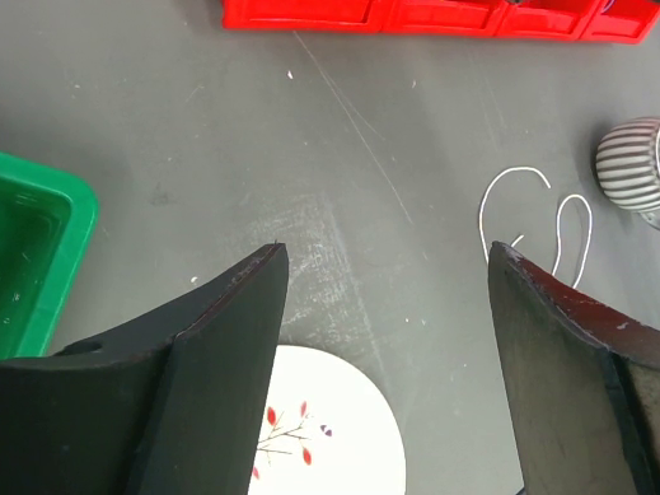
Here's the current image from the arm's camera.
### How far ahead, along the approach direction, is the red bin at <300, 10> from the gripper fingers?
about 22.5 cm

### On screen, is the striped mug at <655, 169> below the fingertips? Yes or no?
no

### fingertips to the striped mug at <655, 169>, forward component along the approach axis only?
about 24.6 cm

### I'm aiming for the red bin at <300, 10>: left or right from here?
left

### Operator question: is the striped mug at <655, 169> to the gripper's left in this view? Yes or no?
no

